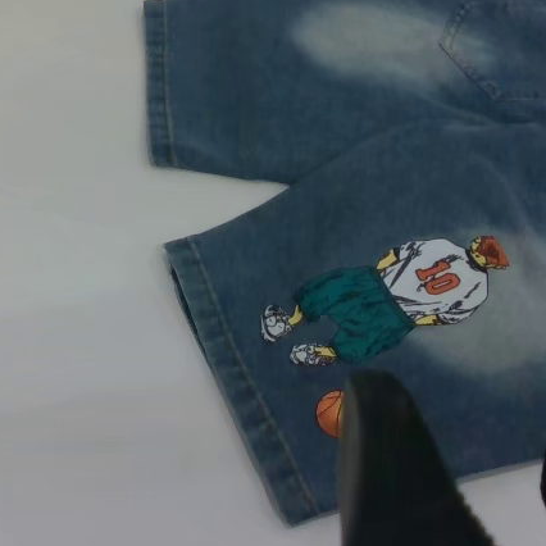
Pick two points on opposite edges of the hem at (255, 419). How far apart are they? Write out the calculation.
True size ≈ 19.6 cm
Edge pixels: (172, 242), (303, 521)
Size in pixels = √((303 - 172)² + (521 - 242)²) = 308 px
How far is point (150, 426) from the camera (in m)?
0.45
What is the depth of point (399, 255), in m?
0.51
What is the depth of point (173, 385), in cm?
46.9
